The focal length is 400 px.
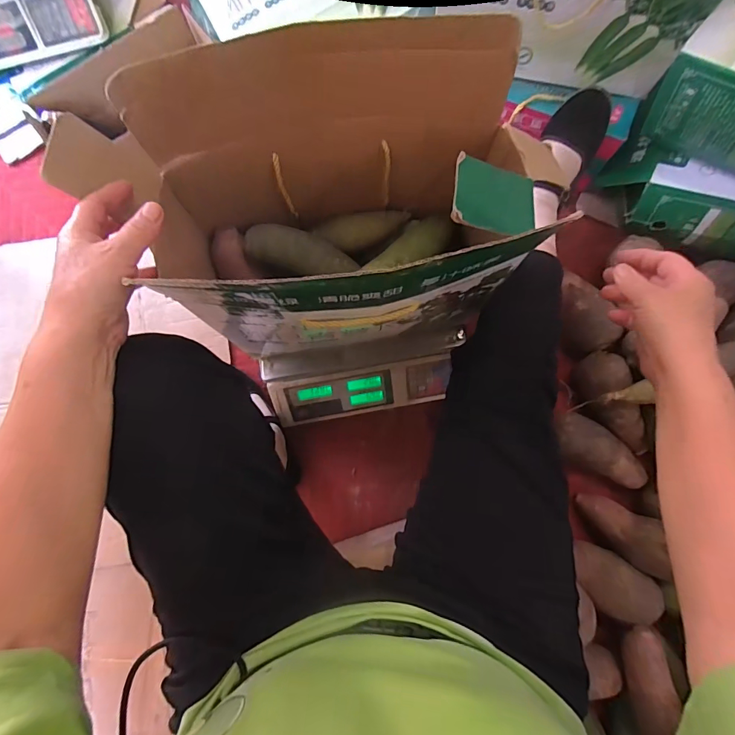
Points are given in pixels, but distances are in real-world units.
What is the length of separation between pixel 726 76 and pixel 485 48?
397mm

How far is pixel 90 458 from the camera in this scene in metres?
0.266

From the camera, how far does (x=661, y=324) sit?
0.329 m

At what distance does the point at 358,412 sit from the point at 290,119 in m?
0.458

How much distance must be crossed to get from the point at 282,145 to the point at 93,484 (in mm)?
378

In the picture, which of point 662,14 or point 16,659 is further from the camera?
point 662,14

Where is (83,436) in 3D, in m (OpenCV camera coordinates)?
(-0.187, 0.045, 0.265)

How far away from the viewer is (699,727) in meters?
0.236

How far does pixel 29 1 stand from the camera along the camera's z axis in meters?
0.799

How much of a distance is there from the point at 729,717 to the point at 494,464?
232mm

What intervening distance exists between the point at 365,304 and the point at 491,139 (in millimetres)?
225

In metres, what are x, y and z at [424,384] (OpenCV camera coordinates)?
(0.098, 0.029, 0.693)

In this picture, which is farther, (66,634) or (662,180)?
(662,180)

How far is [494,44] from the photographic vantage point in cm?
33.3

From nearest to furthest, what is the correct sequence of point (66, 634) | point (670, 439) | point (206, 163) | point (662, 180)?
point (66, 634)
point (670, 439)
point (206, 163)
point (662, 180)

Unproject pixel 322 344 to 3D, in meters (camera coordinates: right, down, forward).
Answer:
(-0.058, -0.030, 0.521)

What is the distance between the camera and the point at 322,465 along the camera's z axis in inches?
29.17

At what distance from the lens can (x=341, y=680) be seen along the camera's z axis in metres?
0.246

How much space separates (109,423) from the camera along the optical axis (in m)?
0.286

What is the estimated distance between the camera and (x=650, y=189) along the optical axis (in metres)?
0.647

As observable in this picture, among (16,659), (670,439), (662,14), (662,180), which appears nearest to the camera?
(16,659)

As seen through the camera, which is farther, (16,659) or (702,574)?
(702,574)

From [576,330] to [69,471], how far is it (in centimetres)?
70.7
